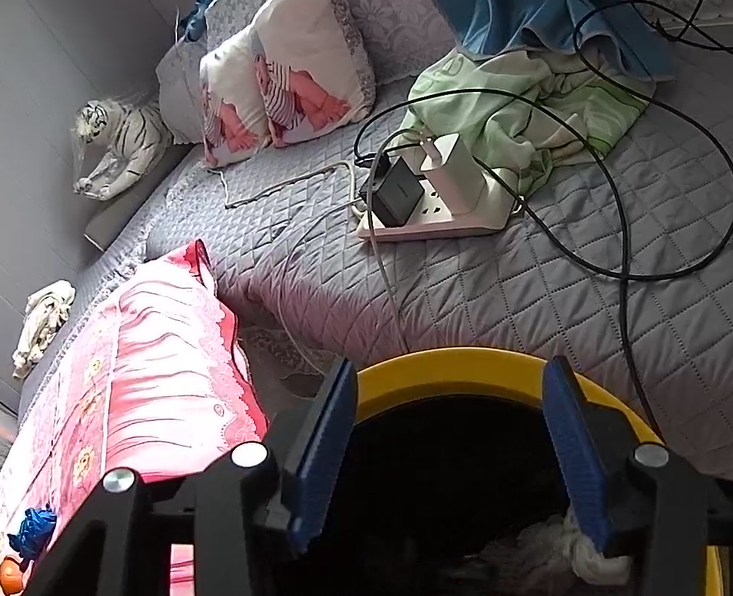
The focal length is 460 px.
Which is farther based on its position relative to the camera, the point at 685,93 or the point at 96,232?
the point at 96,232

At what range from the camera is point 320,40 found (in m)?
0.874

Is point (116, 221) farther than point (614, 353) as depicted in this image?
Yes

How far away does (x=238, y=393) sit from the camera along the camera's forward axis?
0.520 m

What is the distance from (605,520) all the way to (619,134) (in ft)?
1.501

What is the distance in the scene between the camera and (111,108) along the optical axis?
76.87 inches

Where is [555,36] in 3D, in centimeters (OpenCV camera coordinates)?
(21.1, -30.3, 43.7)

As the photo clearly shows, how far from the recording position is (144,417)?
0.412 m

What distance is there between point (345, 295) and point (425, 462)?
11.12 inches

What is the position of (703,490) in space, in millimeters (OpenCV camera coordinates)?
(53, 34, 56)

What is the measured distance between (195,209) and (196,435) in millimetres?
960

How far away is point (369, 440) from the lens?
0.273 meters

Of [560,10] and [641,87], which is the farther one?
[560,10]

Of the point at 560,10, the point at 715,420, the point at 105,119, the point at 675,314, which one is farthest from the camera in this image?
the point at 105,119

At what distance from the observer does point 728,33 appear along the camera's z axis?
0.387 meters

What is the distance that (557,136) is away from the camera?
1.387 ft

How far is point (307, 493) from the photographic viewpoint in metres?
0.082

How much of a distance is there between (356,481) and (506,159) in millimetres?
336

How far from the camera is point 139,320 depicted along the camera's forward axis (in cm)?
57.3

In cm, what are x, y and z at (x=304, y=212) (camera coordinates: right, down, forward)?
(-10.2, -13.6, 73.3)

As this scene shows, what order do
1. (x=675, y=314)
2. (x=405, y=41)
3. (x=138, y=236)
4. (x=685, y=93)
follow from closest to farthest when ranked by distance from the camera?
(x=675, y=314) → (x=685, y=93) → (x=405, y=41) → (x=138, y=236)

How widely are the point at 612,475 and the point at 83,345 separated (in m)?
0.738

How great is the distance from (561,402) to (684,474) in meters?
0.037
